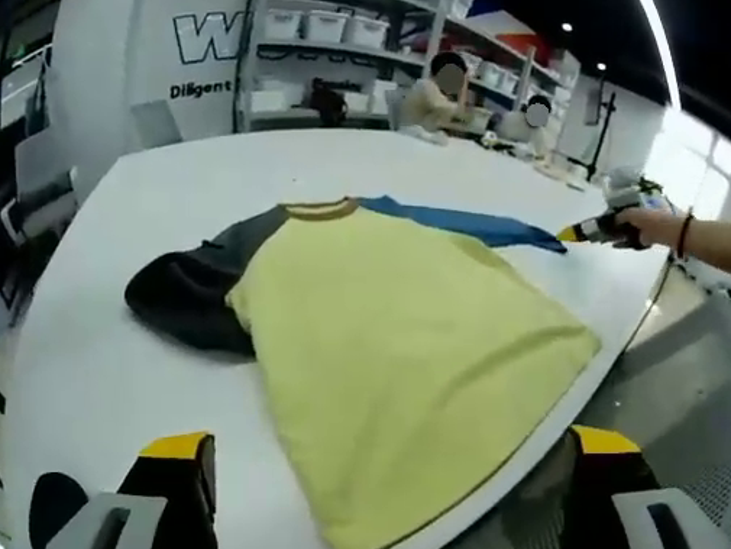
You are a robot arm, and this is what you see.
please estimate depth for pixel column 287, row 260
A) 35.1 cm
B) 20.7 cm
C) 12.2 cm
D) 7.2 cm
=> A) 35.1 cm
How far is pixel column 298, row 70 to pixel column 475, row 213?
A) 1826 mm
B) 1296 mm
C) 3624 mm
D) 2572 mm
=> D) 2572 mm
